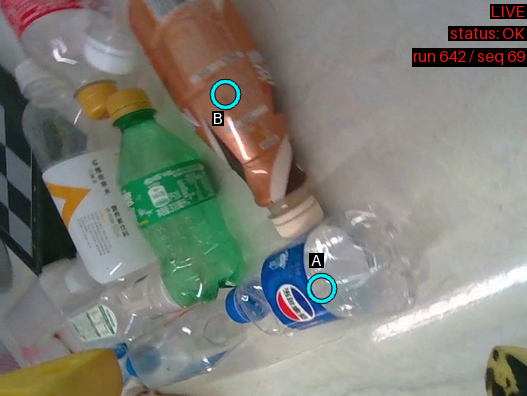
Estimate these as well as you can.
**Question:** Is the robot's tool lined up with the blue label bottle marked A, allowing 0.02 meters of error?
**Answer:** no

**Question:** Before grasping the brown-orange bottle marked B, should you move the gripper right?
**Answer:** no

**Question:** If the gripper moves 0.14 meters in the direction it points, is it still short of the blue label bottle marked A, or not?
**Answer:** no

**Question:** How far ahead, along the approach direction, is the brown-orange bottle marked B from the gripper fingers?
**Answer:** 0.143 meters

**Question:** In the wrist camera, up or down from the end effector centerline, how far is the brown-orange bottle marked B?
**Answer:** up by 0.049 meters

